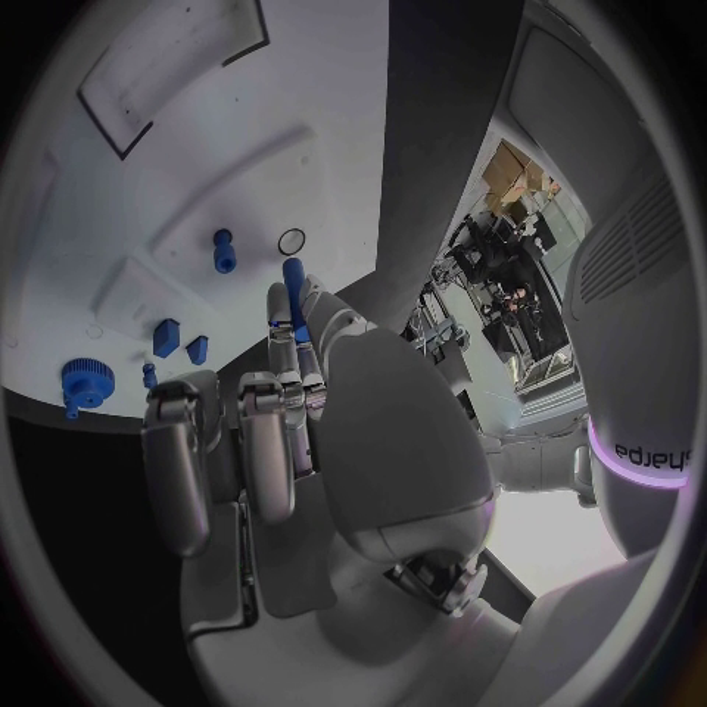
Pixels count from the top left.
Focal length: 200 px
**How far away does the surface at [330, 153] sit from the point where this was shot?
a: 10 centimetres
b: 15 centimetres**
a: 10 centimetres

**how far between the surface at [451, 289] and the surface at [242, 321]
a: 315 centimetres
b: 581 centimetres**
a: 315 centimetres

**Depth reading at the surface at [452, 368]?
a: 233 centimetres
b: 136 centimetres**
b: 136 centimetres

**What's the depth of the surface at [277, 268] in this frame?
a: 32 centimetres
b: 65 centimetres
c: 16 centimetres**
c: 16 centimetres

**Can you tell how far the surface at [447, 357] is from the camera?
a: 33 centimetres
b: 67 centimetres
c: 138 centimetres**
c: 138 centimetres

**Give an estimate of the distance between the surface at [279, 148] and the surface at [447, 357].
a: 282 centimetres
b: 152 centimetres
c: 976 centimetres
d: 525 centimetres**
b: 152 centimetres

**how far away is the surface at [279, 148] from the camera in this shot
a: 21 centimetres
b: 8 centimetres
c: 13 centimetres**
b: 8 centimetres

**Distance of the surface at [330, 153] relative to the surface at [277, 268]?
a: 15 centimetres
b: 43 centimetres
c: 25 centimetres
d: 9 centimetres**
d: 9 centimetres

